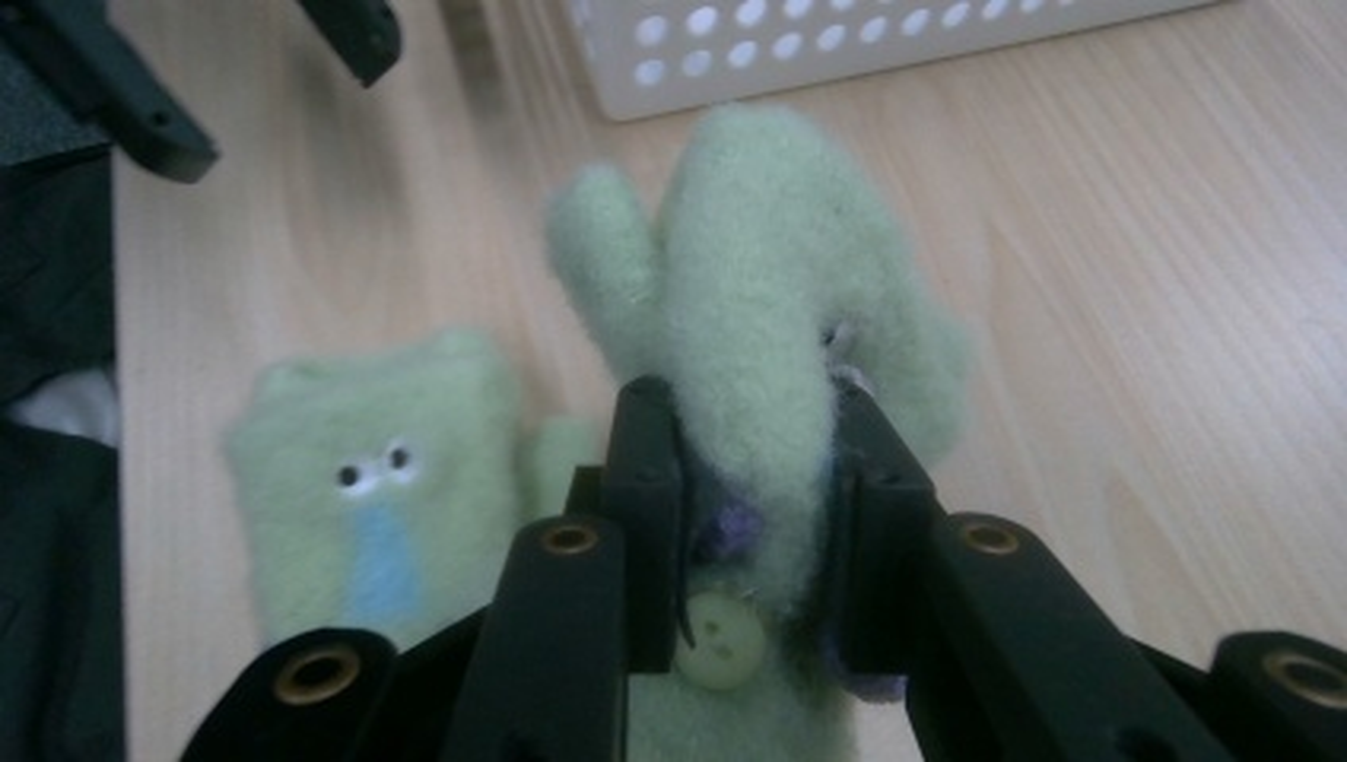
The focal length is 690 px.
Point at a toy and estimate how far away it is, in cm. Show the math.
Pixel: (376, 458)
Edge pixels: (249, 523), (589, 457)
Size in pixels = √((589 - 249)² + (523 - 457)²) = 346 px
Actual size ≈ 7.8 cm
Distance from the camera = focal length · actual size / size in pixels = 690 · 7.8 / 346 = 15.6 cm
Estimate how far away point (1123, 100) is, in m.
0.25
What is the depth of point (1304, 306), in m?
0.22
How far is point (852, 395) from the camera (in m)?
0.09
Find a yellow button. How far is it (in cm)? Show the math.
Pixel: (716, 665)
Edge pixels: (711, 686), (733, 599)
Size in pixels = √((733 - 711)² + (686 - 599)²) = 90 px
Actual size ≈ 1.1 cm
Distance from the camera = focal length · actual size / size in pixels = 690 · 1.1 / 90 = 8.4 cm
